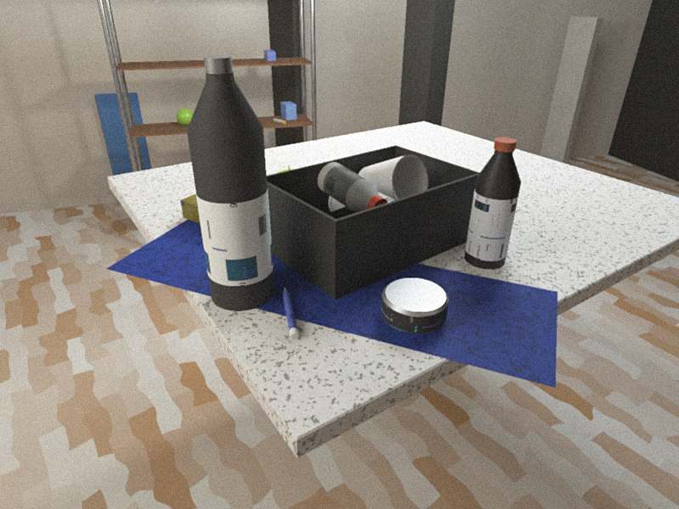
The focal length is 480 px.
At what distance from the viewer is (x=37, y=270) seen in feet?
7.006

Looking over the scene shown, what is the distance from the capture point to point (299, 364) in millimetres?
548

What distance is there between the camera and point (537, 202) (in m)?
0.974

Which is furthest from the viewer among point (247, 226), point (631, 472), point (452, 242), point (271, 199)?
point (631, 472)

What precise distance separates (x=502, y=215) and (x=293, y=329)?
0.346 meters

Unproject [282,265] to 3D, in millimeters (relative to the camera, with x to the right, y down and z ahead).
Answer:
(-89, 17, 744)

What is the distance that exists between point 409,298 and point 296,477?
0.848 m

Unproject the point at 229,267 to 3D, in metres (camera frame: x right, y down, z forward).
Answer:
(-0.139, 0.017, 0.604)

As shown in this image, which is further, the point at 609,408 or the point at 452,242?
the point at 609,408

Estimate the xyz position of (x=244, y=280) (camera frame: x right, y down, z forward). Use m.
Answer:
(-0.122, 0.033, 0.615)

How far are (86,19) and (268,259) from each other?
238.4cm

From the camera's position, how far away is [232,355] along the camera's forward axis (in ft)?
1.874

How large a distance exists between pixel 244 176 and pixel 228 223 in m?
0.061

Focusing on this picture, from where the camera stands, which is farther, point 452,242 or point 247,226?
point 452,242

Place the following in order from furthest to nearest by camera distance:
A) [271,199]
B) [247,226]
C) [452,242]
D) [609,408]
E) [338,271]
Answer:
1. [609,408]
2. [452,242]
3. [271,199]
4. [338,271]
5. [247,226]

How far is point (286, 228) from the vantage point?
711mm

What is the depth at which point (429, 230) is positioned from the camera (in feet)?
2.411

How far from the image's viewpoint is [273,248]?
30.11 inches

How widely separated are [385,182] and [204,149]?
1.074 ft

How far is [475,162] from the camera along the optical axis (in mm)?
1196

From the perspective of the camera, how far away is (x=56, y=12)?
90.95 inches

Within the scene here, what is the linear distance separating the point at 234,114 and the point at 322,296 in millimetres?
272

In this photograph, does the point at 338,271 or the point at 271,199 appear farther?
the point at 271,199
